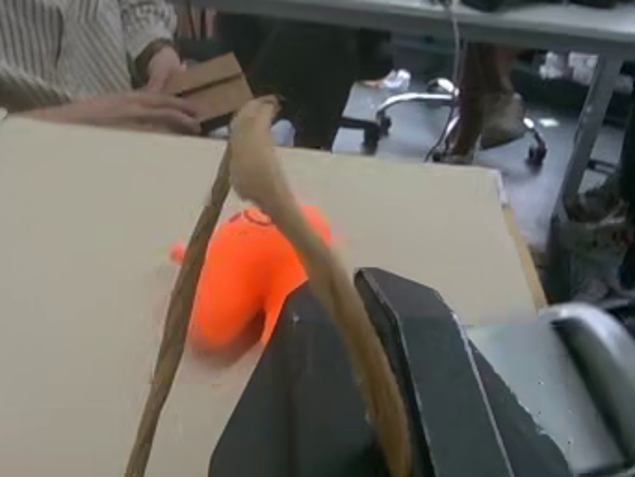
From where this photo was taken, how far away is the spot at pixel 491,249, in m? 0.560 m
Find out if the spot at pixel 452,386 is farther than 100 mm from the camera no
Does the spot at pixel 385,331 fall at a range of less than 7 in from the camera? yes
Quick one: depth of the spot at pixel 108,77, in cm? 103.8 cm
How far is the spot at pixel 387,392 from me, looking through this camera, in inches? 2.6 in
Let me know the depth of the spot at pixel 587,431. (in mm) 209 mm
